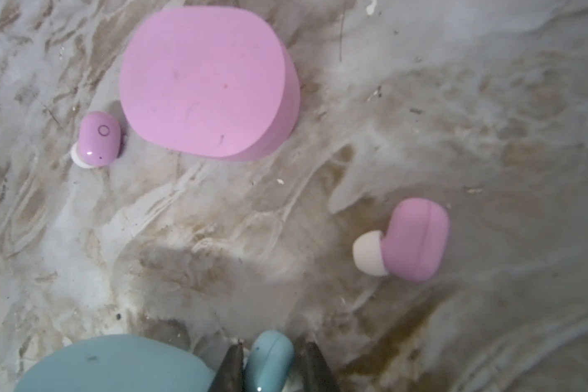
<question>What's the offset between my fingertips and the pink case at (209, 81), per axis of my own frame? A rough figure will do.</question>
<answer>Left 2 cm, then up 8 cm, then forward 2 cm</answer>
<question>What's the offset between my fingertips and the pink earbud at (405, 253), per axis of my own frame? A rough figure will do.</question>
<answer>Right 4 cm, then up 4 cm, then back 0 cm</answer>
